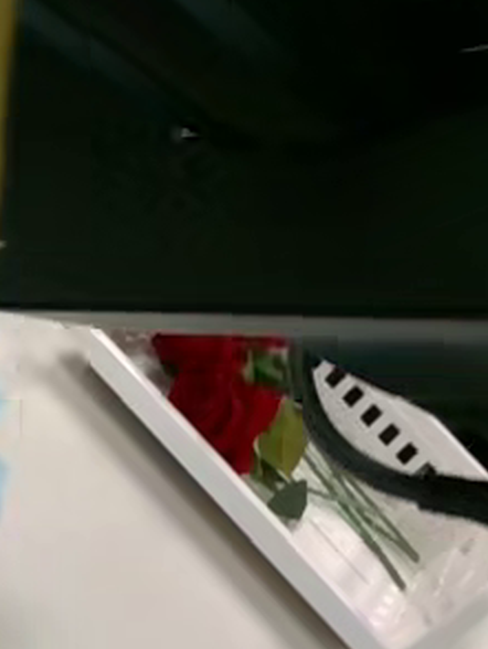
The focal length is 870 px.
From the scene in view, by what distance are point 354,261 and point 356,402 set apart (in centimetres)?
75.0

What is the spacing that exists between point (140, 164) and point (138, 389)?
0.523 metres

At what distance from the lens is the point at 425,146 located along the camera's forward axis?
3.03 inches

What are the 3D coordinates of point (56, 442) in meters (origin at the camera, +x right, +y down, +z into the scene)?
(-0.118, 0.076, 0.559)

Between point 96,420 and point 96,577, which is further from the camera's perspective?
point 96,420

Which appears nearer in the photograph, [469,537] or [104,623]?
[104,623]

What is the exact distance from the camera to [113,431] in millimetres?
617

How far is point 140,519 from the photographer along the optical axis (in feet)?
1.828

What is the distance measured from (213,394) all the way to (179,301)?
21.22 inches

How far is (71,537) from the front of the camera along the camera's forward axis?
49.7cm

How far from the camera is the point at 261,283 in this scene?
8.7cm

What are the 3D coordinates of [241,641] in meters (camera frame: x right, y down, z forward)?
(-0.002, 0.199, 0.530)

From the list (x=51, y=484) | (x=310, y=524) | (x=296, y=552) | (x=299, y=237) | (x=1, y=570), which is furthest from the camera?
(x=310, y=524)

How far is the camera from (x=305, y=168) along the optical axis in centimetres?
8.3

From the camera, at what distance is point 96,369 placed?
2.049 feet

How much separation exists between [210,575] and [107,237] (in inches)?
19.59

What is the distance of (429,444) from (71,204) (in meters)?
0.738

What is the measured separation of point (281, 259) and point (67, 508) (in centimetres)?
45.6

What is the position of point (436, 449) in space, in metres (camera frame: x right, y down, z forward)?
(0.181, 0.118, 0.799)

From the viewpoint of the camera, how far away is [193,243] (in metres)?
0.091

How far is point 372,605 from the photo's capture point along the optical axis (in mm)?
667

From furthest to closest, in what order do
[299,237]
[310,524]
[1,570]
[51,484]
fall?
[310,524] → [51,484] → [1,570] → [299,237]
